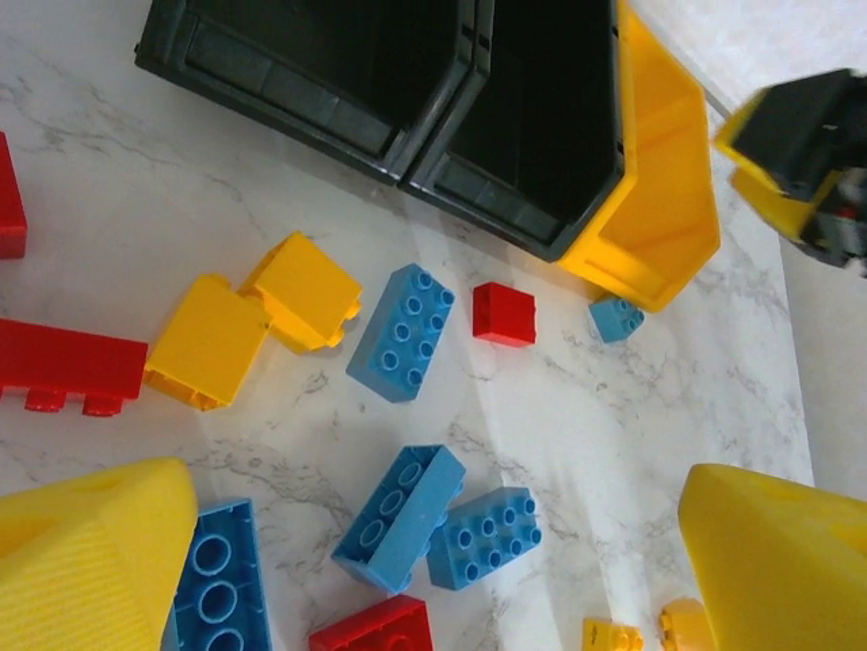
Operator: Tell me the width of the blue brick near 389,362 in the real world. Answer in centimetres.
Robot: 3.6 cm
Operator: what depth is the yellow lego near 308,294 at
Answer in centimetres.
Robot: 21.7 cm
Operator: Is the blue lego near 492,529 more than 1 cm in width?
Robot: yes
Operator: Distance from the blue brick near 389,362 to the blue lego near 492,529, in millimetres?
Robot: 100 mm
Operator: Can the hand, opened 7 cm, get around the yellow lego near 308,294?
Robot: yes
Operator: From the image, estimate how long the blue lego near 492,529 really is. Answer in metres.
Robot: 0.063 m
